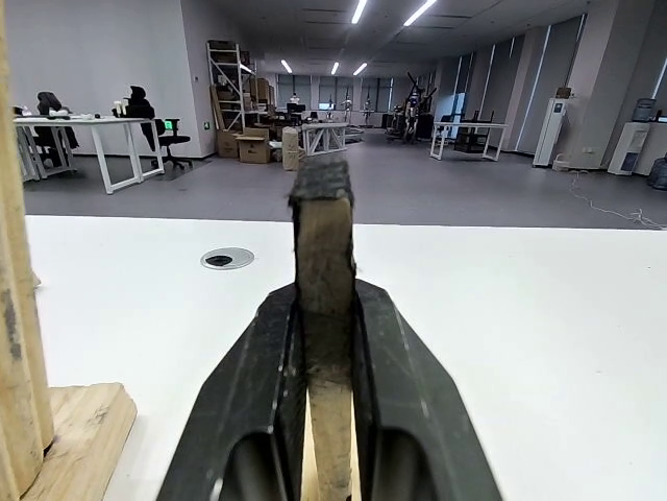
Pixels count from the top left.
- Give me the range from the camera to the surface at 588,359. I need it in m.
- Around 0.226m.
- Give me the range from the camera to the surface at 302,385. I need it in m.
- Around 0.078m.
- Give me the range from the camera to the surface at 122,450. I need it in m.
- Around 0.155m.
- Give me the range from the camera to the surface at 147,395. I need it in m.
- Around 0.182m.
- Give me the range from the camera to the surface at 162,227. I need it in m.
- Around 0.429m.
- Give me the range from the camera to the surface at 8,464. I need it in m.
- Around 0.108m.
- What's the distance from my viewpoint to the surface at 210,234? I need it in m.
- Around 0.408m.
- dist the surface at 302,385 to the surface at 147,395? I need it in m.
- Around 0.150m.
